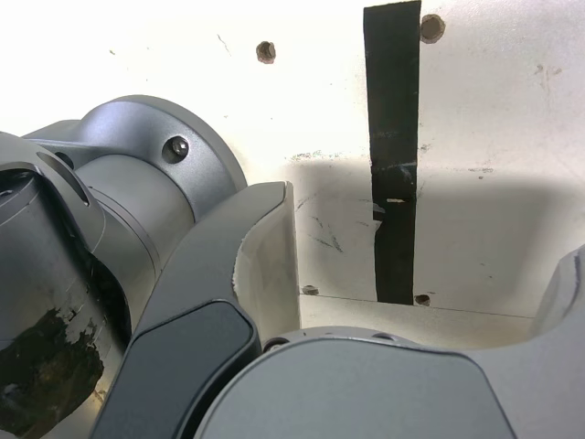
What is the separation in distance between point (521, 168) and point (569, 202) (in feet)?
0.085

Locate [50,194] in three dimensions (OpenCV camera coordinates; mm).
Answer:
(-76, -8, 112)

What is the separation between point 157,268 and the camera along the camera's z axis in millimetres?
161

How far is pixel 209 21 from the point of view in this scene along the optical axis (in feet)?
0.492

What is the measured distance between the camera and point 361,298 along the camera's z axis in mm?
213

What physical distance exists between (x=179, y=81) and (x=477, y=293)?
0.185 metres

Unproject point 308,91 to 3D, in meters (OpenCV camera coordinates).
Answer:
(0.008, -0.056, 0.155)

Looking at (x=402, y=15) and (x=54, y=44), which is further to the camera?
(x=54, y=44)

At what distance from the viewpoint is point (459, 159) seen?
0.498 ft

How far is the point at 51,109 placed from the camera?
7.88 inches

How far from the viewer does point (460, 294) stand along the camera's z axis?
0.626 feet

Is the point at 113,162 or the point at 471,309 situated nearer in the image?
the point at 113,162

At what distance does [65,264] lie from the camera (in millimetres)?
118

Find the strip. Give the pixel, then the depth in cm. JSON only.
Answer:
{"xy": [393, 155], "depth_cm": 15.9}

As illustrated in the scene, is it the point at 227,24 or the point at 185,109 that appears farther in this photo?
the point at 185,109

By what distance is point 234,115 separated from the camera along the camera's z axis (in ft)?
0.560

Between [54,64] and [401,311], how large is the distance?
0.764ft

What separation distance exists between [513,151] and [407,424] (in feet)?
0.437
